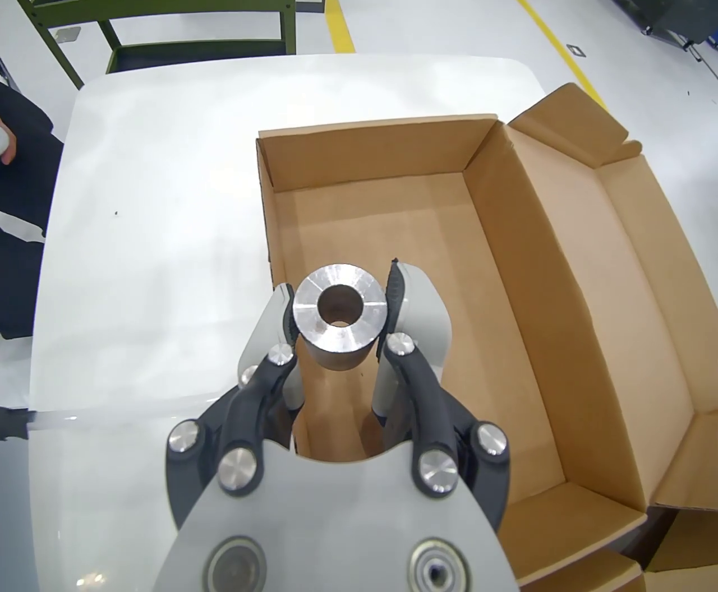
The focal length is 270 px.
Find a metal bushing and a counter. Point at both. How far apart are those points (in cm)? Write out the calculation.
Metal bushing: pixel (359, 327), depth ≈ 10.6 cm
Counter: pixel (151, 223), depth ≈ 24.5 cm
Gap in the image plane ≈ 20.3 cm
Depth gap = 24.5 − 10.6 = 13.9 cm
Total distance = √(gap in the image plane² + depth gap²) = √(20.3² + 13.9²) = 24.6 cm
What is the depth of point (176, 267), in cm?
23.5
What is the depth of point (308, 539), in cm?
4.7
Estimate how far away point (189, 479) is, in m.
0.060
